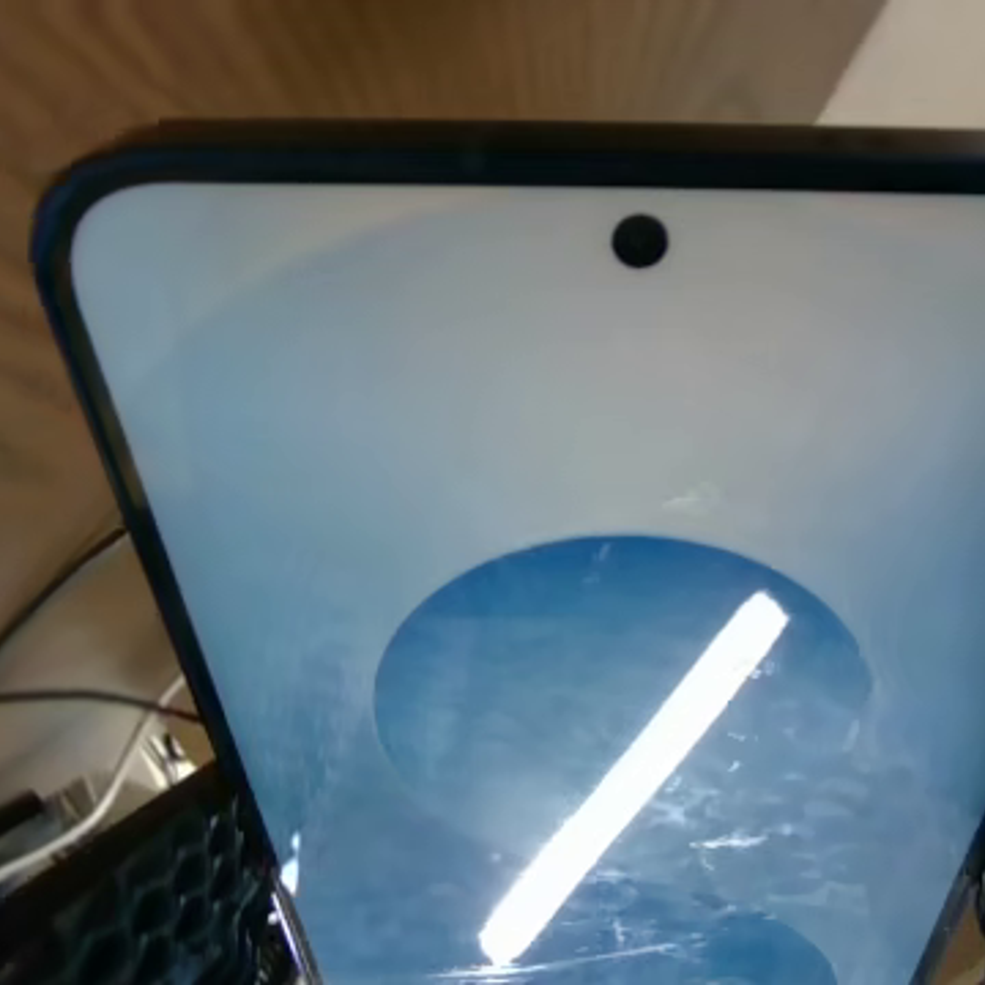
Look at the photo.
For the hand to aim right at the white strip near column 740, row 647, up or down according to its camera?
Up
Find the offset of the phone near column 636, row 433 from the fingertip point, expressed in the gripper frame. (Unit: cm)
0.3 centimetres to the right, 4.9 centimetres up, 1.4 centimetres back
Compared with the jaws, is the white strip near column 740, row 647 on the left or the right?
Right
